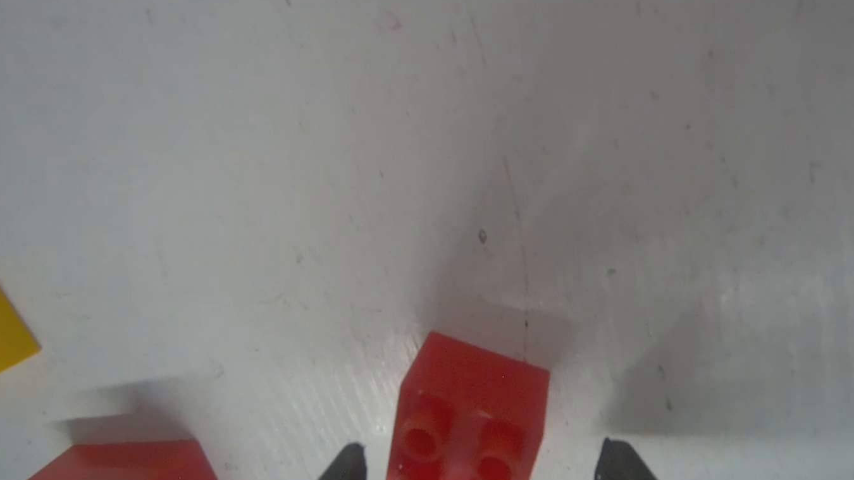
What move do the gripper fingers need, in their own frame, to reach the small red brick?
Left by 0.001 m, then up by 0.011 m, then back by 0.002 m.
